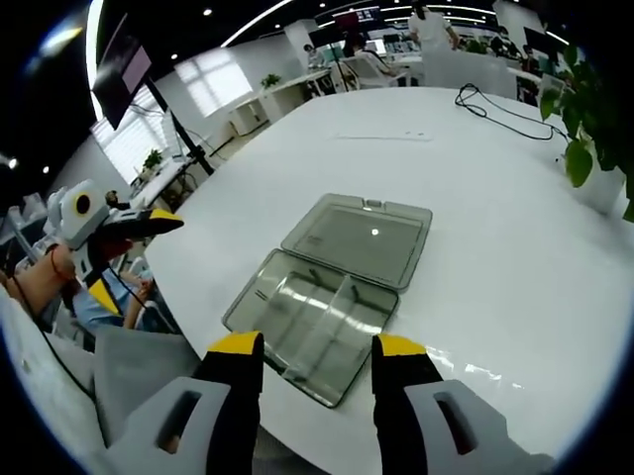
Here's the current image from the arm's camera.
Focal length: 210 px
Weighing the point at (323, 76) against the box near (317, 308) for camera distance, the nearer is the box near (317, 308).
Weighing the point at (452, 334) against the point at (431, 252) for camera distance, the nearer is the point at (452, 334).
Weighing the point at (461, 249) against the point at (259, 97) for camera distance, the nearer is the point at (461, 249).
